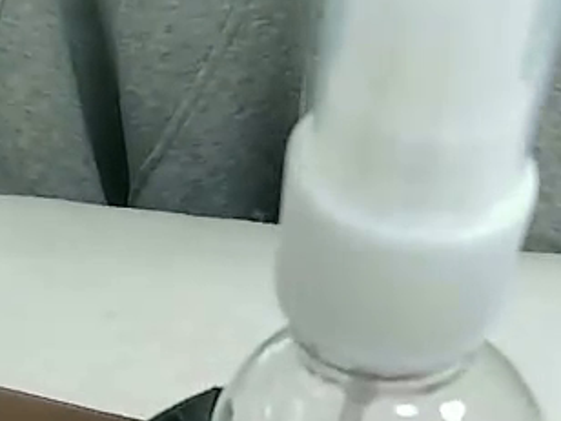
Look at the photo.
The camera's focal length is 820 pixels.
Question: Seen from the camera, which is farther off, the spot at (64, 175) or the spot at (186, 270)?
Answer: The spot at (64, 175)

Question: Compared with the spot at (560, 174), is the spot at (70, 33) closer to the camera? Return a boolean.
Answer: False

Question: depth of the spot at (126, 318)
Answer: Around 363 mm

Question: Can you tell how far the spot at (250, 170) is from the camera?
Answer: Around 476 mm

